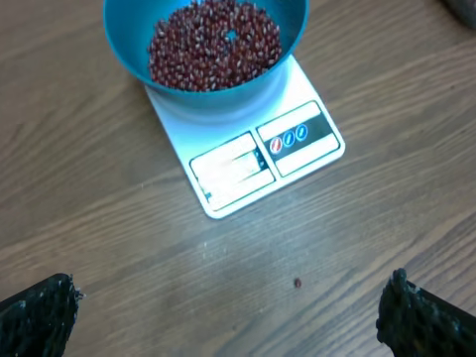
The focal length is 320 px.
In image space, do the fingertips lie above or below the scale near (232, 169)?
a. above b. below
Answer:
b. below
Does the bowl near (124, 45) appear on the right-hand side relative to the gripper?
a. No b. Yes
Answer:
a. No
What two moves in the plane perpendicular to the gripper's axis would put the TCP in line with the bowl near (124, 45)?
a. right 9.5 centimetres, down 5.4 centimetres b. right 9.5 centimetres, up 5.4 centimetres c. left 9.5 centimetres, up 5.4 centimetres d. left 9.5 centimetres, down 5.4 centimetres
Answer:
c. left 9.5 centimetres, up 5.4 centimetres
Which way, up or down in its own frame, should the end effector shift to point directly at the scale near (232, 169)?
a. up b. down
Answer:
b. down
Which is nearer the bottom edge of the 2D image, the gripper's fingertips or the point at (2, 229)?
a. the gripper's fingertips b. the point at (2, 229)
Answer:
a. the gripper's fingertips
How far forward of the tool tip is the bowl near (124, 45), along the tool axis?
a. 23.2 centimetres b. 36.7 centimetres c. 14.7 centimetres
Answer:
a. 23.2 centimetres
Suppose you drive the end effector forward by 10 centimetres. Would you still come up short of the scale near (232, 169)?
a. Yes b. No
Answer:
a. Yes
